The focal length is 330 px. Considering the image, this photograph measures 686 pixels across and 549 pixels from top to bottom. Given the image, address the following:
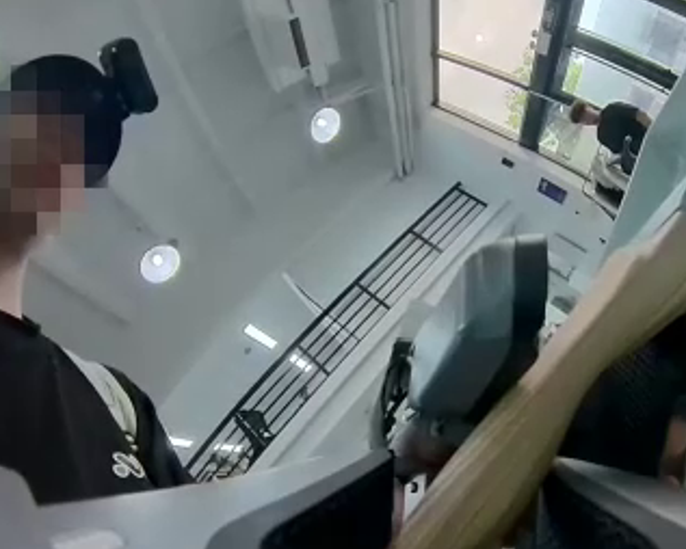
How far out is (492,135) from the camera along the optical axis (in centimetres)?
427.7

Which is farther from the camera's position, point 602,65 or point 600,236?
point 600,236

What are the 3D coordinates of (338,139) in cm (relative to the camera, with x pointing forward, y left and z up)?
(588.4, 16.4, 242.1)

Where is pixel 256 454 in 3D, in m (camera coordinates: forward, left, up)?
(4.302, 1.304, -2.400)

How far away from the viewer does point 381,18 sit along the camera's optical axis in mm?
3685

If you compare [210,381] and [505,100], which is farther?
[210,381]

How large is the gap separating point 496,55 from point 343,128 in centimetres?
295.1

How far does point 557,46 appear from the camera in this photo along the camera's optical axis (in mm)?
2685

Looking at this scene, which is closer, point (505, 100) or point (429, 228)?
point (505, 100)

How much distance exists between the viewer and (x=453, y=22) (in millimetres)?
3719

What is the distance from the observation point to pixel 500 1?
295.9cm

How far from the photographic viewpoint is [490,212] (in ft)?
15.573

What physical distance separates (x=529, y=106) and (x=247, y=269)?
5.294 metres

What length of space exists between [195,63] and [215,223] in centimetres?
243.1

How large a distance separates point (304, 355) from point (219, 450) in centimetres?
230.4

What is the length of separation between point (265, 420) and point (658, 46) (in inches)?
261.47

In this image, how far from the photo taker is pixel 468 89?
431.1cm

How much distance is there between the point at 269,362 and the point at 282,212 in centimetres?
275.0

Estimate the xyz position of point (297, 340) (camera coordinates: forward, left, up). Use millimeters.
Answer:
(5003, 694, -967)

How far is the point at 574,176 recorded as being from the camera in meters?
3.538

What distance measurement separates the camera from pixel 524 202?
4391mm

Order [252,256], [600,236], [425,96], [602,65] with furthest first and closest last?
[252,256] > [425,96] > [600,236] > [602,65]

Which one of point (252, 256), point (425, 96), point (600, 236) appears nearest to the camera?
point (600, 236)
